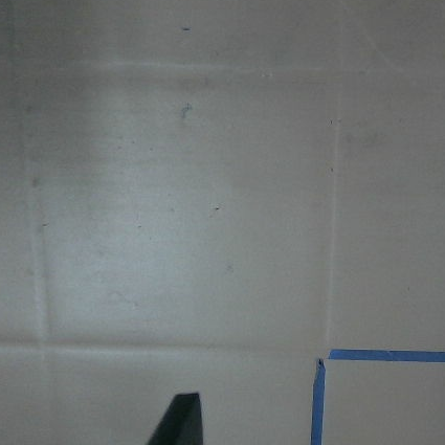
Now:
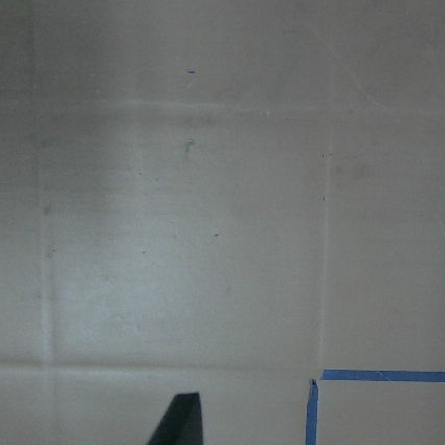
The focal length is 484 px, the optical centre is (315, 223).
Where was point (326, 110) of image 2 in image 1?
[334, 71]
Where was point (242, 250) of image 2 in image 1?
[244, 225]
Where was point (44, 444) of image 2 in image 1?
[44, 422]
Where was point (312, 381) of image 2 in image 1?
[319, 361]
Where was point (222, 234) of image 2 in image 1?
[223, 207]
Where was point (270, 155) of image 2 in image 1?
[274, 122]
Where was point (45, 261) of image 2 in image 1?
[36, 236]
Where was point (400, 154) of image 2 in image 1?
[416, 120]
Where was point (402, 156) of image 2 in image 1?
[418, 123]
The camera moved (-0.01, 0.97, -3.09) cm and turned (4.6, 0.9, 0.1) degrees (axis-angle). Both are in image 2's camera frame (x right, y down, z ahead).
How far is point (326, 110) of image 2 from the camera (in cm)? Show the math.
In image 1: (334, 71)
Lens distortion: small
With the camera's turn undone = (334, 71) rotated by (-4.6, -0.9, -0.1) degrees = (326, 113)
Parallax in y = 113 - 110 = 3 px, too small to triangulate
Depth by eye: about 42.0 cm
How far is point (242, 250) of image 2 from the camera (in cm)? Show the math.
In image 1: (244, 225)
Lens distortion: small
With the camera's turn undone = (244, 225) rotated by (-4.6, -0.9, -0.1) degrees = (236, 264)
Parallax in y = 264 - 250 = 14 px
Pixels from centre = 264 - 223 = 41 px
Depth = (focal length * move down - pixels from centre * move ahead) / parallax = (484 * 0.97 - 41 * (-3.09)) / 14 = (469.48 - (-126.69)) / 14 = 596.17 / 14 = 42.6 cm
